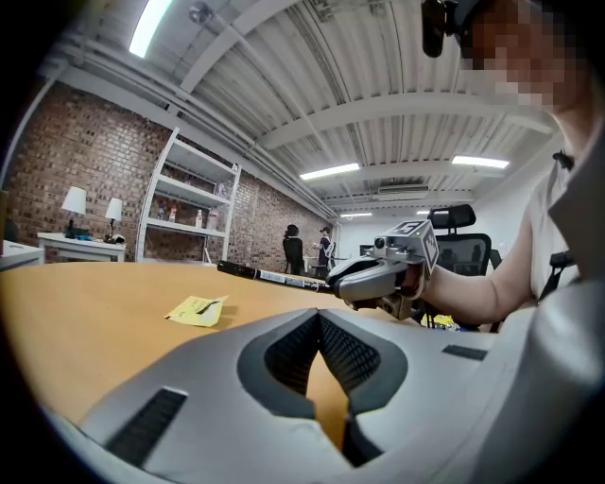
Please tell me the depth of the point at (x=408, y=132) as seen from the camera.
Depth: 1.934m.

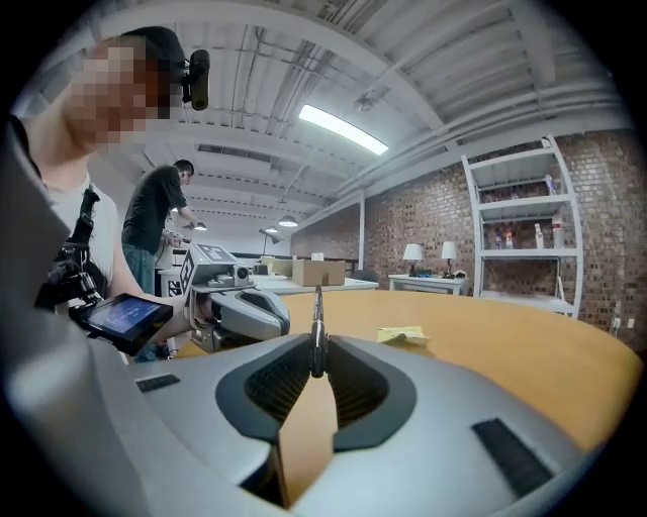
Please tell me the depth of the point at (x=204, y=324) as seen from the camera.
Depth: 0.172m.

